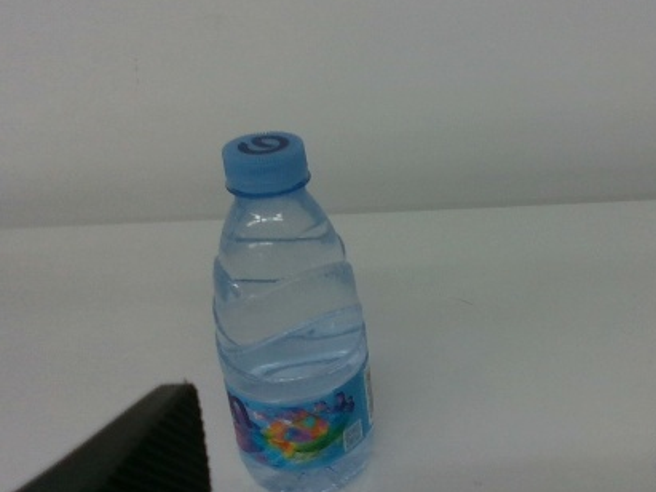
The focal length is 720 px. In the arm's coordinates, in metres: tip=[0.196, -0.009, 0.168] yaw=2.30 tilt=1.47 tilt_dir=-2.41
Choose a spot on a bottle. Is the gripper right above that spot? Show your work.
Bottle: pixel (292, 355)
Spot straight below the gripper: below the picture
Error right in the picture ≈ -0.055 m
Error up in the picture ≈ 0.152 m
Picture right, in the arm's axes = (cos(yaw), sin(yaw)) = (cos(2.30), sin(2.30)) = (-0.666, 0.746)
Picture up, in the arm's axes = (-sin(yaw), cos(yaw)) = (-0.746, -0.666)
Move = error right × picture right + error up × picture up = -0.055 × (-0.666, 0.746) + 0.152 × (-0.746, -0.666) = (-0.077, -0.142) m
Goal = tip + move = (0.196, -0.009) + (-0.077, -0.142) = (0.119, -0.151) m
Distance to move = √((-0.077)² + (-0.142)²) = 0.162 m
Lined up (within 0.02 m)? 0.162 ≥ 0.02, so no
